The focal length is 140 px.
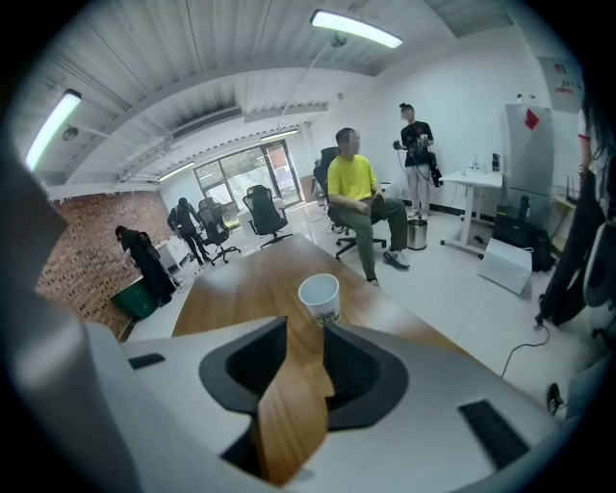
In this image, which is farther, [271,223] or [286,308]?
[271,223]

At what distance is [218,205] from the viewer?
2.364 metres

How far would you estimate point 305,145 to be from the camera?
4.607 m

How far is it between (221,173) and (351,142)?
4696mm

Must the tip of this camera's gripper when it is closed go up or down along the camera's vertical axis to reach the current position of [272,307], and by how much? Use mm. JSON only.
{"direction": "down", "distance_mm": 113}

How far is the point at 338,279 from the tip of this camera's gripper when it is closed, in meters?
0.299

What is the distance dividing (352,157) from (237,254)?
2588 mm

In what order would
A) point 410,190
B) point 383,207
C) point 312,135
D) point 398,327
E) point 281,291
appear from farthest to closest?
1. point 312,135
2. point 410,190
3. point 383,207
4. point 281,291
5. point 398,327

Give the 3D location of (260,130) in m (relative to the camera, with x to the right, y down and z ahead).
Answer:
(-1.460, -3.527, 3.694)

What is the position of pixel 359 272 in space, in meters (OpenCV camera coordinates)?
(0.535, 0.294, 1.436)

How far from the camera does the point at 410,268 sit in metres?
1.265

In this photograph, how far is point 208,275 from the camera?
62.6cm

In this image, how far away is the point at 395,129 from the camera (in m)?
2.045

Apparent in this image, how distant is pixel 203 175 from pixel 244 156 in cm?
152.7

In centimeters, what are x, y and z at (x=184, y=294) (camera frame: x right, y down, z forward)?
(-209.6, 84.5, 196.1)

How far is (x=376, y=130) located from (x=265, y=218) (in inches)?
113.29

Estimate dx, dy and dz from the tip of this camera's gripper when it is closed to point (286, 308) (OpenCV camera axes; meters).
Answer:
(-0.046, 0.108, 0.239)

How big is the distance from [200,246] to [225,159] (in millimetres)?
3191

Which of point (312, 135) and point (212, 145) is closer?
point (212, 145)

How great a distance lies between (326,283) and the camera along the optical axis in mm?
285

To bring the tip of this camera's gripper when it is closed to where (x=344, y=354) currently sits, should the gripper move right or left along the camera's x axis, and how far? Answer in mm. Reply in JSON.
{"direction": "right", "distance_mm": 31}

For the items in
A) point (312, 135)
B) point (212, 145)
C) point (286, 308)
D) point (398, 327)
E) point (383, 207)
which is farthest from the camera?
point (312, 135)

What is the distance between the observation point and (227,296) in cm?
44.6

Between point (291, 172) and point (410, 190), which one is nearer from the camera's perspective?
point (410, 190)

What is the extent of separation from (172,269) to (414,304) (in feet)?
15.794

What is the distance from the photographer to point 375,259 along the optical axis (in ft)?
5.080

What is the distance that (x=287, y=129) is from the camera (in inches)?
165.46
